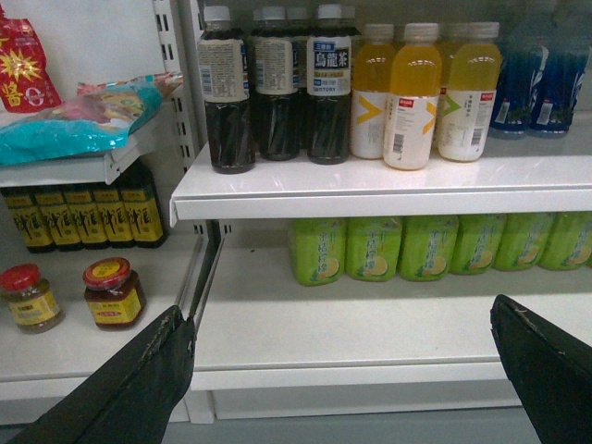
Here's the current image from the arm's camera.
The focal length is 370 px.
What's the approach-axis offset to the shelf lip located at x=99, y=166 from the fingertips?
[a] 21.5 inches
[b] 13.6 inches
b
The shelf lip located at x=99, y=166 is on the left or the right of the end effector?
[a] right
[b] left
b
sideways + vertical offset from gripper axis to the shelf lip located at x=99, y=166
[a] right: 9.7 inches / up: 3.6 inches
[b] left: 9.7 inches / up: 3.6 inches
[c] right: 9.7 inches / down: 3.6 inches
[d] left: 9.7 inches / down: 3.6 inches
d
